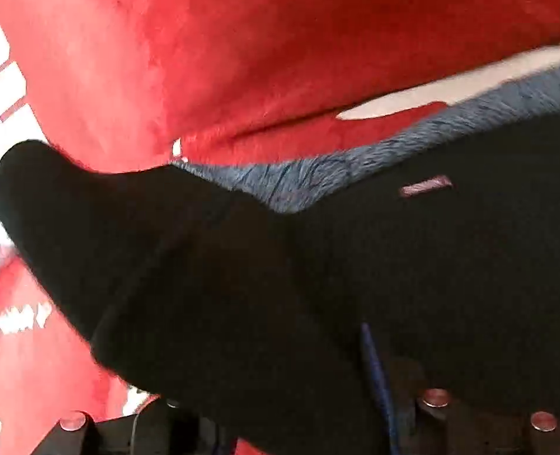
### How far into the scene is point column 536, row 51, counting from the camera (centimetres)? Answer in JSON.
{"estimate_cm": 18.8}

### the depth at point column 276, row 141 (centimetres)? Answer in JSON.
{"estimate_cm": 26.4}

### Can you tell how far point column 44, row 236 is from the camera (centimetres)? Answer in JSON.
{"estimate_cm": 6.1}

